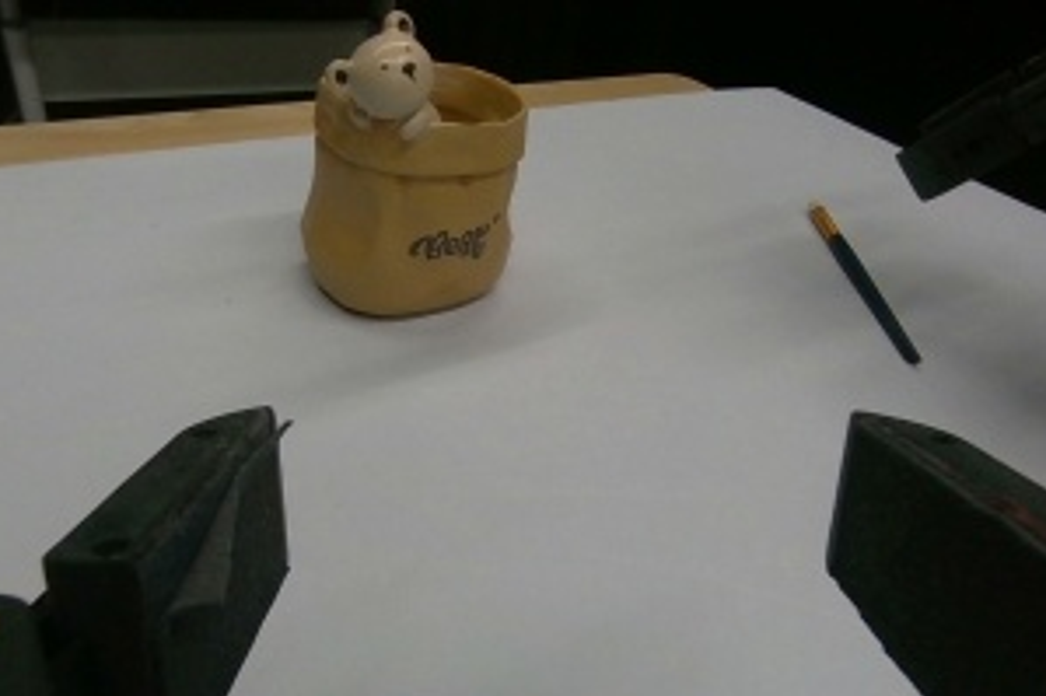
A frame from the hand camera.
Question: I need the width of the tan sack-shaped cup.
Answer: approximately 2.9 inches

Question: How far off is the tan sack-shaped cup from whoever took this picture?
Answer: approximately 10.6 inches

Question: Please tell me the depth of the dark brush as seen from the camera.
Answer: approximately 15.1 inches

